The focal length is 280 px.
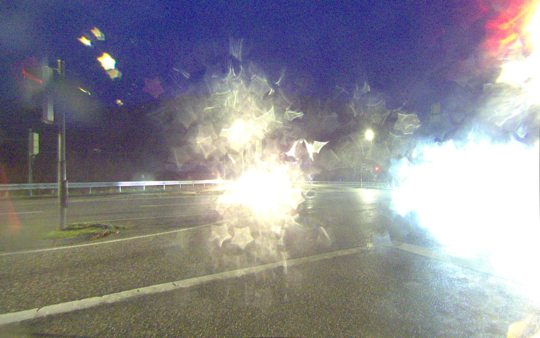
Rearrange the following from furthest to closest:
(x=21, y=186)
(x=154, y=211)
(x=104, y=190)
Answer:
1. (x=104, y=190)
2. (x=21, y=186)
3. (x=154, y=211)

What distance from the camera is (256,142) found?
750 inches

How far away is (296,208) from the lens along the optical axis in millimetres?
10209

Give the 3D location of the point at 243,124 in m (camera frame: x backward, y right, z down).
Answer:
(-19.71, -2.07, -3.15)

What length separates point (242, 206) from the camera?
1061cm

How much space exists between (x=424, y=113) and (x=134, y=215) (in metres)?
21.2

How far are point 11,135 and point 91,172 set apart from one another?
127ft

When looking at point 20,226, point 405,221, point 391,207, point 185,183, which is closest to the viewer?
point 20,226

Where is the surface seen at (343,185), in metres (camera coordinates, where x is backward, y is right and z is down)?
(-35.21, 9.14, 1.77)

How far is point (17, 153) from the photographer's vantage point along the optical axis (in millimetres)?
22163

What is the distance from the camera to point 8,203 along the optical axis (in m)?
11.1

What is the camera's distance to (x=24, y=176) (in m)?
17.2

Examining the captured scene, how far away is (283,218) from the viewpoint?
850 centimetres

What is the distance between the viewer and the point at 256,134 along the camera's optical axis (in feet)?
62.1

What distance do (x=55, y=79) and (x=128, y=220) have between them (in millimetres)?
3705

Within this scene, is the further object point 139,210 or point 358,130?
point 358,130

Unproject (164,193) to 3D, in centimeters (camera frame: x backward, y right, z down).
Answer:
(-1496, -584, 119)

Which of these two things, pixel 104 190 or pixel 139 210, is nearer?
pixel 139 210

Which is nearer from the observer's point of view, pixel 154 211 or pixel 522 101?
pixel 154 211

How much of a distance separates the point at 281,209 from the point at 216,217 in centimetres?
258

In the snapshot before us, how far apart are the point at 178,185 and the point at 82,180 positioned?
726cm

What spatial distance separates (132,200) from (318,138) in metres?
17.0

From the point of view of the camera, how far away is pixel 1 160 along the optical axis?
66.1 ft
